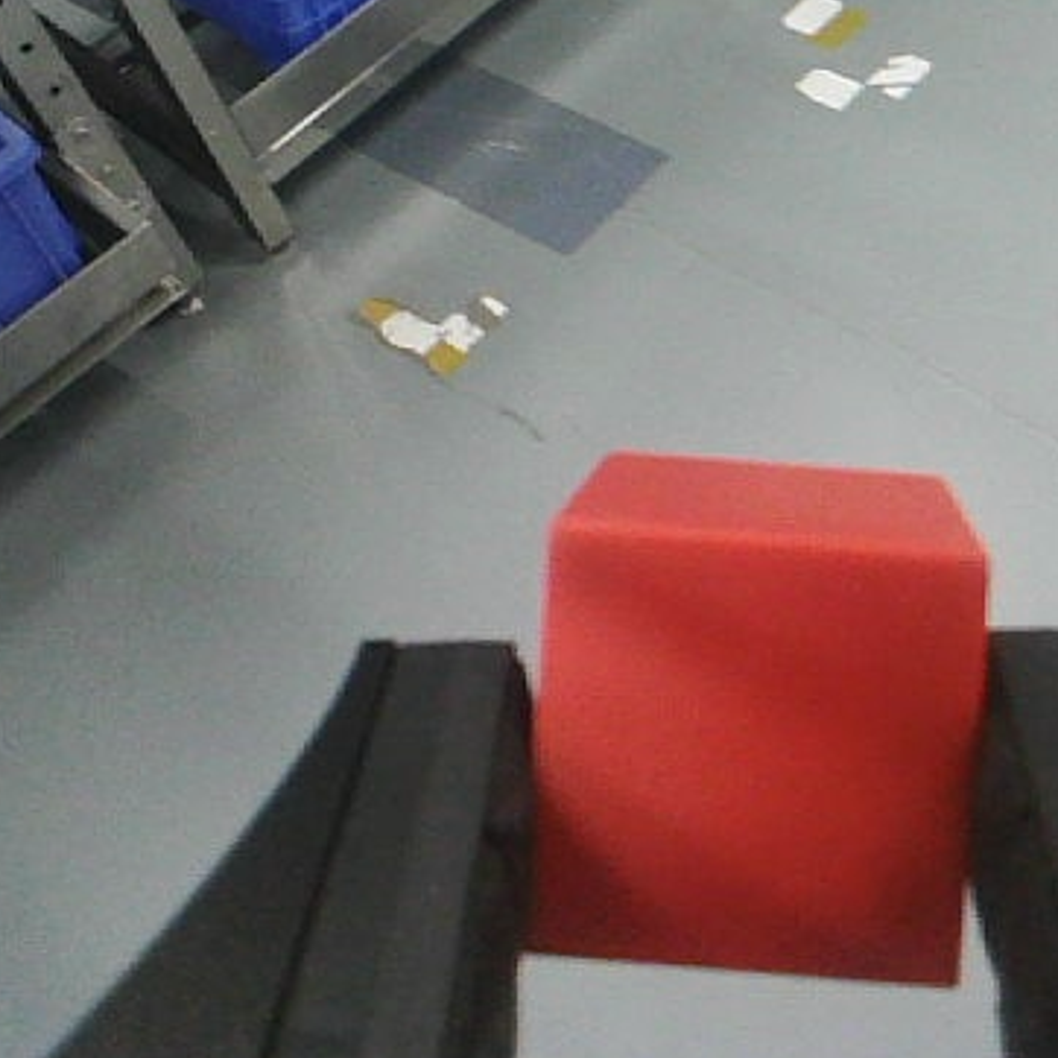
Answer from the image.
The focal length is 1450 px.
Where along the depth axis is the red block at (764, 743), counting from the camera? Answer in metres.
I'd estimate 0.102 m.
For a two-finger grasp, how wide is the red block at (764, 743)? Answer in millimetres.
Around 31 mm, I'd say.
